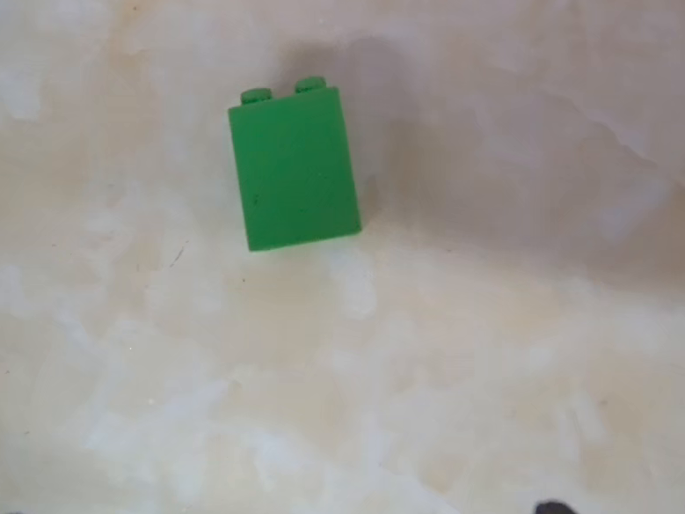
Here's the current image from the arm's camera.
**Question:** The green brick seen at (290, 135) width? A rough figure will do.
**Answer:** 32mm

